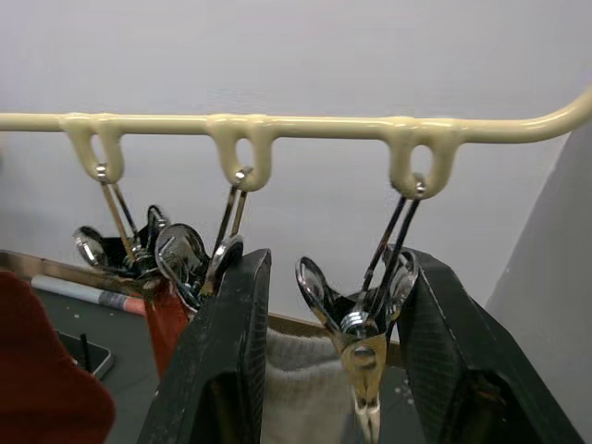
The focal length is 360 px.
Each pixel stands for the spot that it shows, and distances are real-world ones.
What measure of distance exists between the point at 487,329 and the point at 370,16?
71.6 centimetres

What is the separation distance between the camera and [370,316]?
0.084 metres

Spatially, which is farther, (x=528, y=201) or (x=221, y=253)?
(x=528, y=201)

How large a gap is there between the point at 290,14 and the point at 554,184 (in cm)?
60.1

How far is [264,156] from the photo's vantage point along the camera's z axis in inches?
4.25

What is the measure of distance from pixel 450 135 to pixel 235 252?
0.206 feet

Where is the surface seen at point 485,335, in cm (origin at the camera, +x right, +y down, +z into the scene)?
(3.5, 2.1, 6.5)

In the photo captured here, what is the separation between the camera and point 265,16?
0.702 metres

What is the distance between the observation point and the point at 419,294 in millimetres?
80

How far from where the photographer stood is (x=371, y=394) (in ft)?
0.320

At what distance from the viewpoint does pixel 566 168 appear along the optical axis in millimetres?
648

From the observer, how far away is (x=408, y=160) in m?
0.098

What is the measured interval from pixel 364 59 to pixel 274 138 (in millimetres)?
673

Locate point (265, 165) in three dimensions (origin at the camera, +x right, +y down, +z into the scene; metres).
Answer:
(-0.009, -0.017, 0.110)

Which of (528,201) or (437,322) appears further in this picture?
(528,201)

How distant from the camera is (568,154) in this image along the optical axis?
64.7 centimetres

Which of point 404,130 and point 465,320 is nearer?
point 465,320

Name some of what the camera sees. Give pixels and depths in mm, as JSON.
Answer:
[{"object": "empty metal clip", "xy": [357, 324], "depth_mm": 86}]
